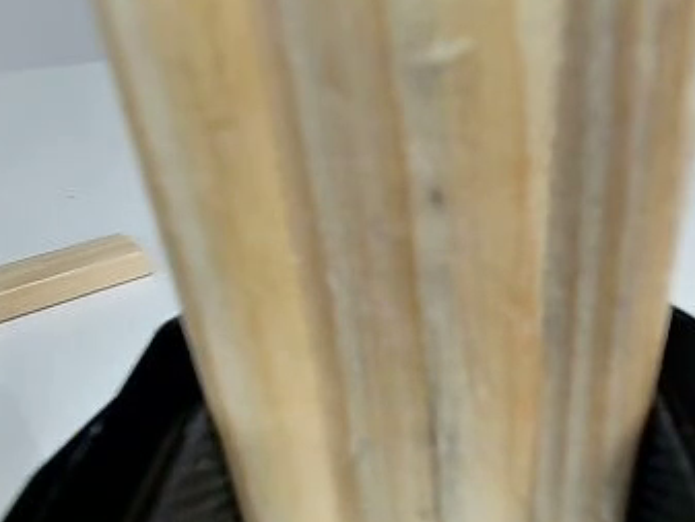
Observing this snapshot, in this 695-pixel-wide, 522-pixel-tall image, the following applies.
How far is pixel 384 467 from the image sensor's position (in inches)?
2.58

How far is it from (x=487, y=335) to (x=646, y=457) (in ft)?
0.078

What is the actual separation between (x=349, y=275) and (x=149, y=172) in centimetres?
2.0

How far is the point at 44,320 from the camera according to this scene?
42.3cm

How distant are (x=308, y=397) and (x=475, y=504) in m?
0.022

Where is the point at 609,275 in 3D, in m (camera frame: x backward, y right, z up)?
(-0.055, 0.024, -0.001)

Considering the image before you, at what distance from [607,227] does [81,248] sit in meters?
0.461

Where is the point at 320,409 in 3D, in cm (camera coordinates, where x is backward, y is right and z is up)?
(-6.4, -0.2, -1.5)

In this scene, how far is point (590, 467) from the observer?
6.4cm

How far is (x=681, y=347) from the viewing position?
66mm

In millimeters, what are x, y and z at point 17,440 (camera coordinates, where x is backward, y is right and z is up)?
(-343, -160, -89)

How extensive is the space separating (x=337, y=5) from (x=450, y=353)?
32mm

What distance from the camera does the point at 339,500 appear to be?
6.9cm

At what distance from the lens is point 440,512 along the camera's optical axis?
0.220 feet

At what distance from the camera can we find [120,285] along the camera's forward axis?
0.449 metres

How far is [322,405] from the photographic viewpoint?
0.063 metres

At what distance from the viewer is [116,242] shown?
0.473 meters
